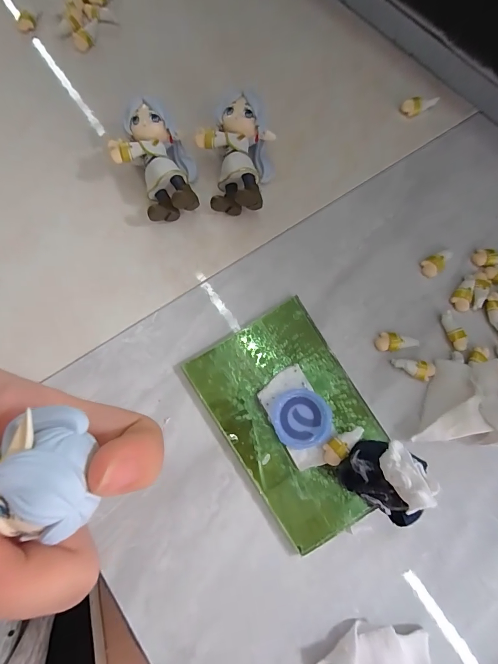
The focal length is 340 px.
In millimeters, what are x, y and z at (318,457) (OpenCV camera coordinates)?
(32, 58, 154)

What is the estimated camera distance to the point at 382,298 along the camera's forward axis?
0.603ft

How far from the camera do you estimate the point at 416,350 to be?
6.89 inches

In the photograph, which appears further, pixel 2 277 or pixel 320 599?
pixel 2 277

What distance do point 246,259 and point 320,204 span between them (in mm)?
56

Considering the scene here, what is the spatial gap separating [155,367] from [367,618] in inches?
5.77

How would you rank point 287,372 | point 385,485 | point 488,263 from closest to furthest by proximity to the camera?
point 385,485 → point 287,372 → point 488,263

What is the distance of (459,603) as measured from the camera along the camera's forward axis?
0.15 metres

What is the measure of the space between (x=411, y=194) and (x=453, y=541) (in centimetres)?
18.1

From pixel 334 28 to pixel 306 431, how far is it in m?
0.26

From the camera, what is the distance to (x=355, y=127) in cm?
20.7

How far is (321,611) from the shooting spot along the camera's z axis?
0.477 ft

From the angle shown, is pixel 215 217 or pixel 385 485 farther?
pixel 215 217

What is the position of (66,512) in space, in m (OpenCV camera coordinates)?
(-0.044, 0.043, 0.080)

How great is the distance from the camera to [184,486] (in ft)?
0.50

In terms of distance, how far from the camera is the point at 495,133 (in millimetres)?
217

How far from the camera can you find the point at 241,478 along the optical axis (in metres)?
0.16

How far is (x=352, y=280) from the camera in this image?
0.604 ft

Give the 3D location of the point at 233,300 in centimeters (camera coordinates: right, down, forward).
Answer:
(-0.8, -1.7, 17.8)

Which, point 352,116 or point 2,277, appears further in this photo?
point 352,116

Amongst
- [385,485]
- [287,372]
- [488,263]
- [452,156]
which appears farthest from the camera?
[452,156]

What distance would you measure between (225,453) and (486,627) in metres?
0.14

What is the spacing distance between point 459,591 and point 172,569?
12.8 cm
